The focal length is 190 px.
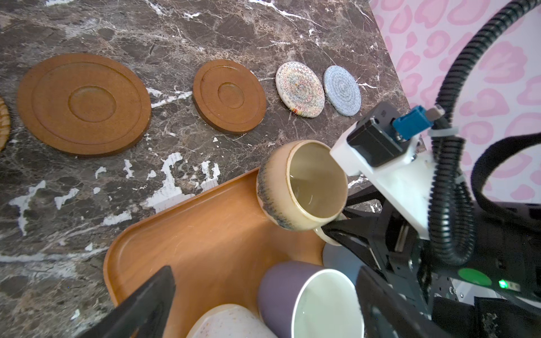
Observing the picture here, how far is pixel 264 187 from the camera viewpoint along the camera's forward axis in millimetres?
203

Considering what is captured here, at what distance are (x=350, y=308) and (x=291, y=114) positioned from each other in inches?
10.40

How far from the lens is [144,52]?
9.74 inches

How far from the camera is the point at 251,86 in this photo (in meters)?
0.296

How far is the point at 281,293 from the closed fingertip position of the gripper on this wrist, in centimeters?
11.9

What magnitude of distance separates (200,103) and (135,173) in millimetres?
112

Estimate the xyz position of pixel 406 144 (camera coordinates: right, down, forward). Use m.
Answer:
(0.092, -0.014, 0.123)

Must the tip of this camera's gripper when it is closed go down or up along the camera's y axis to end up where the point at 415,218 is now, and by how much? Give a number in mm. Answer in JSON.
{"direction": "up", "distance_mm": 18}

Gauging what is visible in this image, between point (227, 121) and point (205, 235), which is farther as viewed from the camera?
point (227, 121)

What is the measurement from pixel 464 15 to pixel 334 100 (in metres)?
0.423

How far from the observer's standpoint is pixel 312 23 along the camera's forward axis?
421mm

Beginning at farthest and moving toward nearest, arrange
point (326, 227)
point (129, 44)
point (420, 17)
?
1. point (420, 17)
2. point (129, 44)
3. point (326, 227)

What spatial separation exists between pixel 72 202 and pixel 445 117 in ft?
1.004

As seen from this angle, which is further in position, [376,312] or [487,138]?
[487,138]

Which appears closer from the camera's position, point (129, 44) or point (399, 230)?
point (399, 230)

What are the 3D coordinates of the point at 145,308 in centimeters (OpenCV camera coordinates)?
(-4.5, 5.0, 7.2)

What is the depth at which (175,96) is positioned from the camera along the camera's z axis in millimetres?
252

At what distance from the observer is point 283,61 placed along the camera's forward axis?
13.89 inches

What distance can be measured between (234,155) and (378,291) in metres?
0.220

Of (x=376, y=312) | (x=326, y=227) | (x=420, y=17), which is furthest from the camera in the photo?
(x=420, y=17)

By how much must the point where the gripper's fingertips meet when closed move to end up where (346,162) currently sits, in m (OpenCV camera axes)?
(0.064, -0.055, 0.052)

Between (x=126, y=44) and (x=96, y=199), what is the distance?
18.3 centimetres

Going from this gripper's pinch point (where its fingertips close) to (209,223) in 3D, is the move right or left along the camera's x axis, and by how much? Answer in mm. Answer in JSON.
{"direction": "left", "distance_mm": 65}

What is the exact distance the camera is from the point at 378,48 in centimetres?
52.6

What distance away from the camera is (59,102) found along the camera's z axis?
190 mm

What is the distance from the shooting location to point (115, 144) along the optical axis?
0.657 feet

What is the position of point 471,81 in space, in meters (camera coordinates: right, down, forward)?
(0.524, -0.205, 0.476)
